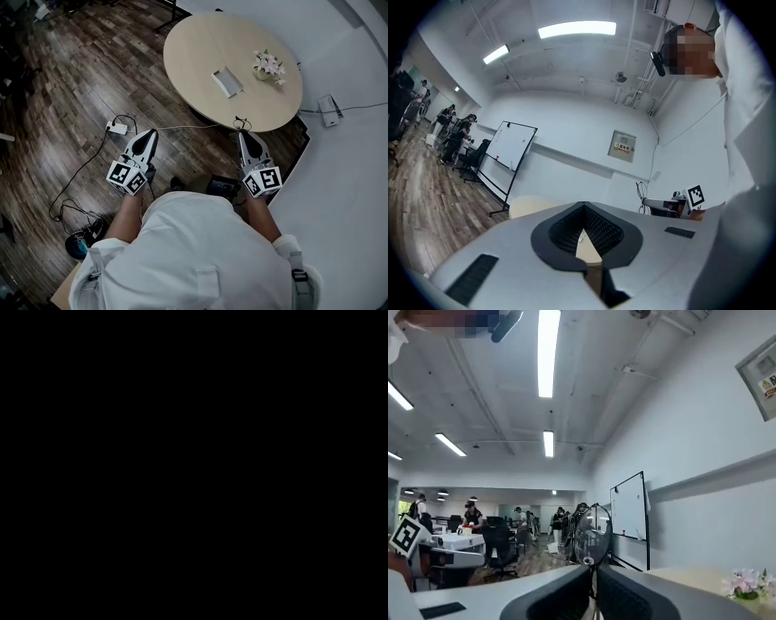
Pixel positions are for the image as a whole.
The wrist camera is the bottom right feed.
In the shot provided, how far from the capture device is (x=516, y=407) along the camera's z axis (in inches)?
127.97

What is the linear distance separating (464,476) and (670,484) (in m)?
6.494

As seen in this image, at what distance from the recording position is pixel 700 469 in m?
1.076

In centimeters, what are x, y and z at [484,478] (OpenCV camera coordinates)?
(-366.5, 36.0, 486.4)

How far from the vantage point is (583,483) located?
5271 mm

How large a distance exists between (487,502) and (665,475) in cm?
635.8

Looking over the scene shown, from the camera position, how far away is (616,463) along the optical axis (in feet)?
10.363

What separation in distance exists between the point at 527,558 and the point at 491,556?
1.928m

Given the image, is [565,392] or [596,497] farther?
[596,497]

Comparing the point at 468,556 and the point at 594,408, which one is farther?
the point at 594,408

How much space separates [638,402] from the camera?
2427 millimetres

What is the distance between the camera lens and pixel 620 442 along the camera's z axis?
9.898ft

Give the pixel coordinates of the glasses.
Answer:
(591, 532)

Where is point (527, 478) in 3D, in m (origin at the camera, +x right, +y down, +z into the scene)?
(-2.009, 0.439, 5.077)

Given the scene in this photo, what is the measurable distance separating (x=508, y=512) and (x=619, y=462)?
4791mm

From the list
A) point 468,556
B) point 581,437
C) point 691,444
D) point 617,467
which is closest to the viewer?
point 468,556

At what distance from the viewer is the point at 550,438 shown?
331.4 cm

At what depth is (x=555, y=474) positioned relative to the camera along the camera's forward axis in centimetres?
524.5
